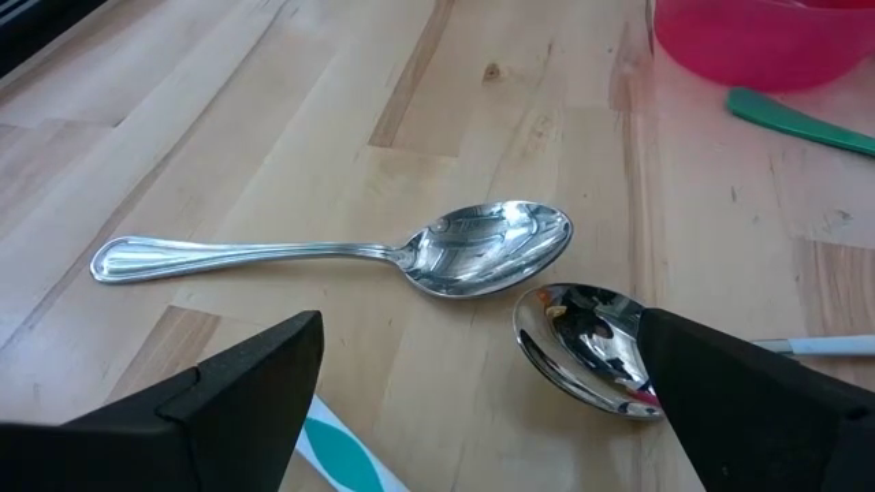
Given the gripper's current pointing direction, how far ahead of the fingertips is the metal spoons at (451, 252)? 4.9 centimeters
